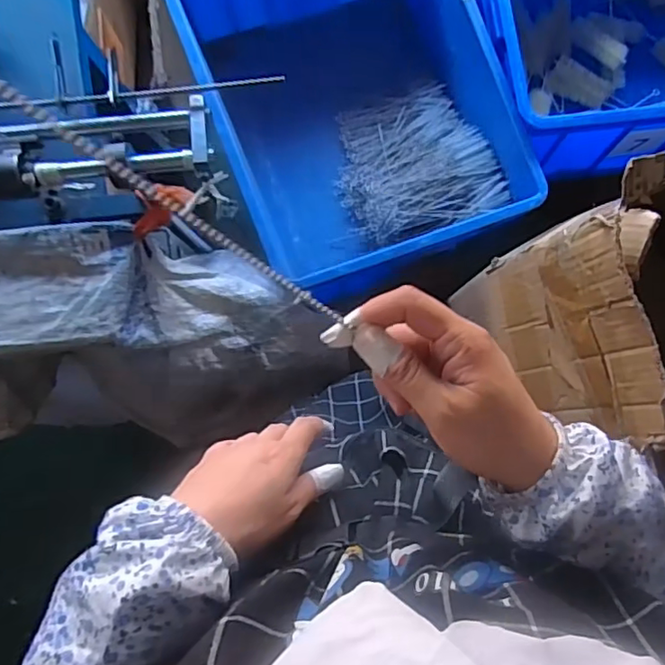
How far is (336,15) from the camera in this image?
3.499ft

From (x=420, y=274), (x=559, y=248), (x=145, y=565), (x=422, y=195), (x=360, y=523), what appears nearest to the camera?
(x=145, y=565)

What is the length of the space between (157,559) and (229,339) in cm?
50.9

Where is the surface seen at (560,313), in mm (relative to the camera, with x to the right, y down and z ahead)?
(205, -16, 483)

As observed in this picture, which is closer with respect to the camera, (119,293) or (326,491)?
(326,491)

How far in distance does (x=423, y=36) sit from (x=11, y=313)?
2.729 ft

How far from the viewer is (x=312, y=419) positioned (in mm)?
404

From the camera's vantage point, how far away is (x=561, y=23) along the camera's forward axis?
1010 millimetres

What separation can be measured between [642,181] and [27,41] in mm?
730

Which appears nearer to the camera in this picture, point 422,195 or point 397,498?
point 397,498

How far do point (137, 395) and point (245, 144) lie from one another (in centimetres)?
49.2

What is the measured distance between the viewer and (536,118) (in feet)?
2.616

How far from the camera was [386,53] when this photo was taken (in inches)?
44.19

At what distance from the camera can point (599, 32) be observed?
3.224 ft

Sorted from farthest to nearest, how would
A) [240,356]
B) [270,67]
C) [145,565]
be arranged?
[270,67], [240,356], [145,565]

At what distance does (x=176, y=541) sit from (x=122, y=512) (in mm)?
40

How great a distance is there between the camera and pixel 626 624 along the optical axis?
0.242m

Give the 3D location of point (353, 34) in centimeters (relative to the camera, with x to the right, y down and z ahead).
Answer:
(5.2, -53.0, 108.6)

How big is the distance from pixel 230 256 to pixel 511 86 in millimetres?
480

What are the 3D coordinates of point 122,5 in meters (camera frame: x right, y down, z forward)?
(-0.363, -0.593, 1.200)

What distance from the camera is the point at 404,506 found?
0.367 m

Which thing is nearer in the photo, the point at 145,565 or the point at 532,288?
the point at 145,565

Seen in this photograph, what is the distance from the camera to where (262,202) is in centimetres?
108.2
